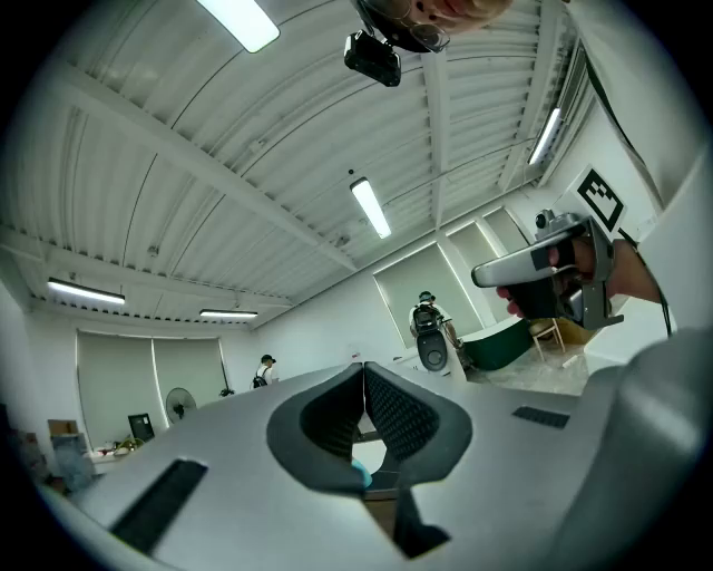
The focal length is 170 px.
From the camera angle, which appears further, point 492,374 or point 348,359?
point 348,359

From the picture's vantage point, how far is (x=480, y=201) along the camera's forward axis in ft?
9.226

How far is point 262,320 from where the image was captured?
4245 mm

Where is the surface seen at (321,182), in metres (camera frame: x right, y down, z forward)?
(-0.395, -1.049, 1.573)

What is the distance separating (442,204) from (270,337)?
5.069 metres

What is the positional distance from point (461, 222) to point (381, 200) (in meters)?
2.200

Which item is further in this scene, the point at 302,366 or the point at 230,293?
the point at 302,366

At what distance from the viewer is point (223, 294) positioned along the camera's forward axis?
241.6 centimetres

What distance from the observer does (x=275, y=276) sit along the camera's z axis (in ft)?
9.370

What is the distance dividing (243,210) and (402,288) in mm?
3044

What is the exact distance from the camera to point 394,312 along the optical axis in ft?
11.209

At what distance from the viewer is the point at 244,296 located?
2824 millimetres

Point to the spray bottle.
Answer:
(367, 477)

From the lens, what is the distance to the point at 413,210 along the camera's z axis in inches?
105.39

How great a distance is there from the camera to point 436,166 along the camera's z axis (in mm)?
1780

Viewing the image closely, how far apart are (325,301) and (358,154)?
3092 millimetres

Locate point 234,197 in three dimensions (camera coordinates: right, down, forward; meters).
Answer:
(-1.044, -0.712, 1.125)

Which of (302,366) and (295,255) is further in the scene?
(302,366)
